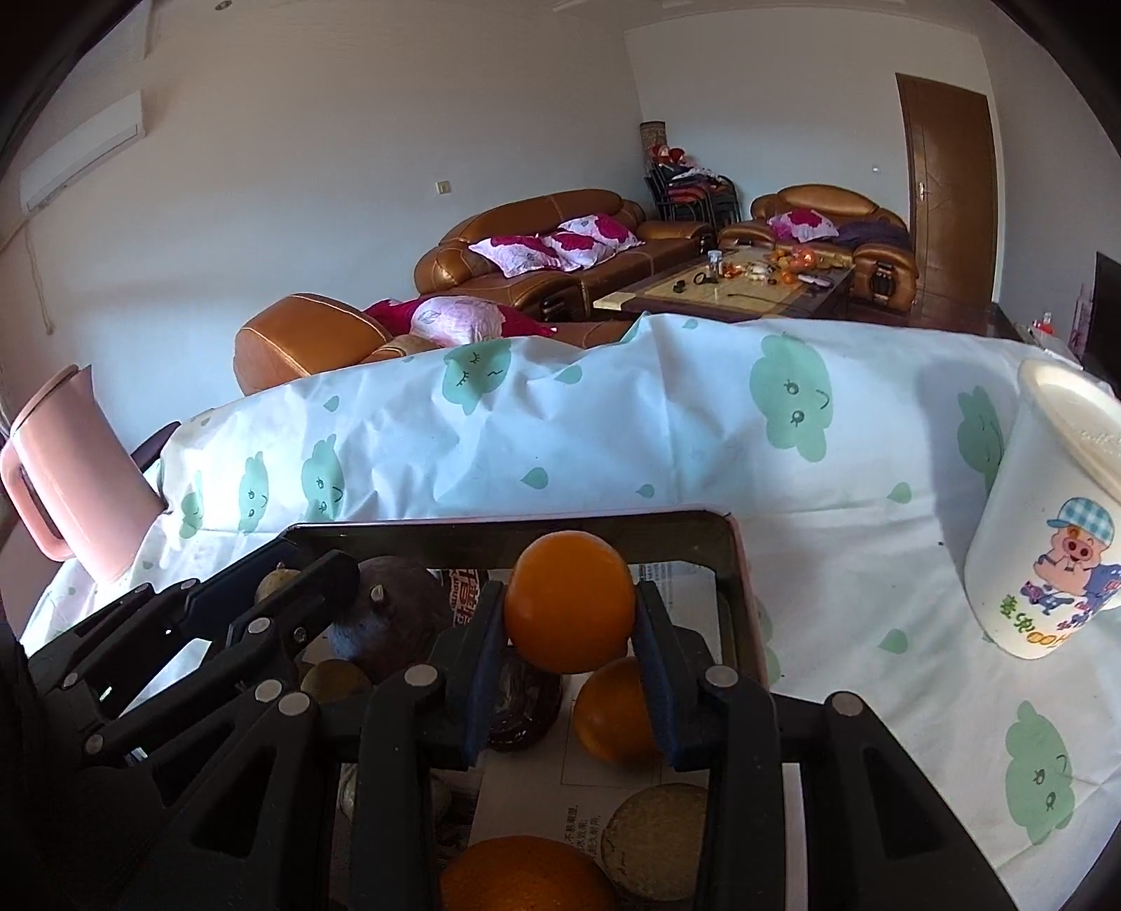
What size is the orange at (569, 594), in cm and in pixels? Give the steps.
Real size ≈ 3.8 cm
Edge pixels: (569, 530), (569, 673)
Size in the image = 673 - 530 = 143 px
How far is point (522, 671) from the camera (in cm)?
12.7
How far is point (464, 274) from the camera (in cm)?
217.7
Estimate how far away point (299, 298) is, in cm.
111.1
